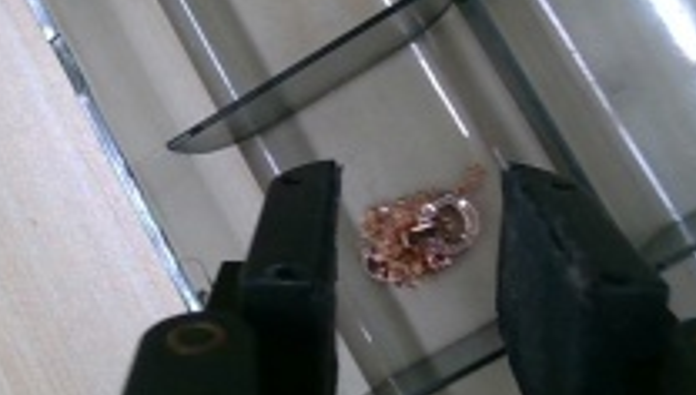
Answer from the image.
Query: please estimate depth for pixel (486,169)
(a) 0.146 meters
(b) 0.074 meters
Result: a
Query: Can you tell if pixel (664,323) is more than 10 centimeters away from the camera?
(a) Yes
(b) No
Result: b
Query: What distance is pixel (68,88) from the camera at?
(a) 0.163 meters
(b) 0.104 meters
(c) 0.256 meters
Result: a
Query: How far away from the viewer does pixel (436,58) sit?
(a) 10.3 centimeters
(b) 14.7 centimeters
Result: b
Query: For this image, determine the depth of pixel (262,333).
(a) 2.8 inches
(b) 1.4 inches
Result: a
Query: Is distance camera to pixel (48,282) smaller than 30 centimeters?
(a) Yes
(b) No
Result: a
